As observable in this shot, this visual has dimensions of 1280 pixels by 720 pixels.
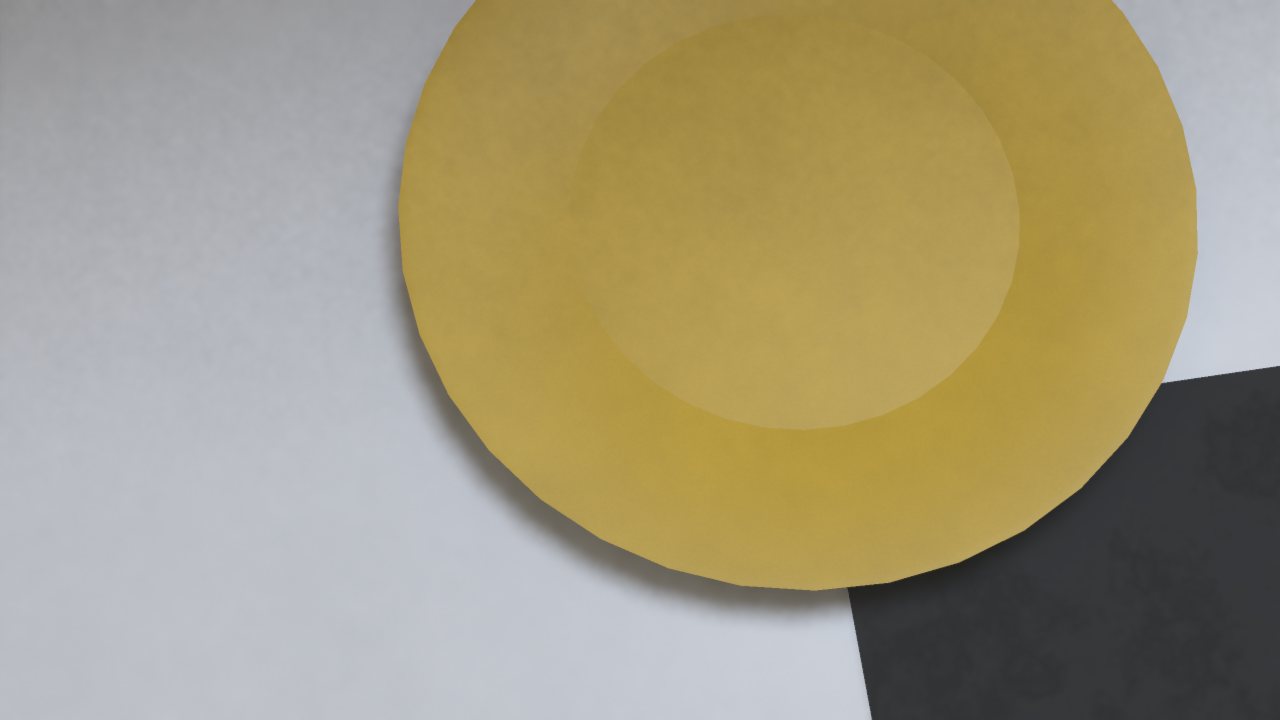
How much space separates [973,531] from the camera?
0.574m

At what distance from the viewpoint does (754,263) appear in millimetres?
616

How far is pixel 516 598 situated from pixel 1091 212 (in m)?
0.218

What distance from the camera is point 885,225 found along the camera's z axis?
61.9 cm

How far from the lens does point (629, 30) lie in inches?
25.17

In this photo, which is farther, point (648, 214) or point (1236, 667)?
point (648, 214)

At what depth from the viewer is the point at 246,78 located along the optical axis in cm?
64.6

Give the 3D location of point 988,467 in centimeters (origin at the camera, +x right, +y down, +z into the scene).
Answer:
(10.5, 3.2, 58.4)

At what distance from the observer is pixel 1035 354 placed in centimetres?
59.9

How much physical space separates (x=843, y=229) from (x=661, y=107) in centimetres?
7.3

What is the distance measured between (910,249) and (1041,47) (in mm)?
81

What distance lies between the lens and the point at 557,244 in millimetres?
618

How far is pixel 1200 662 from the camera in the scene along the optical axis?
1.893 feet

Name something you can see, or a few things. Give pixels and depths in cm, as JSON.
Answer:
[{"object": "plate", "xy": [799, 267], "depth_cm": 61.5}]

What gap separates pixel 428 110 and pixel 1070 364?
0.714 ft

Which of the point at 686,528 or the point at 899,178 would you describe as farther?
the point at 899,178

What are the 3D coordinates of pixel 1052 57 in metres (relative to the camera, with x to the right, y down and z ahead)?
(0.134, -0.098, 0.629)
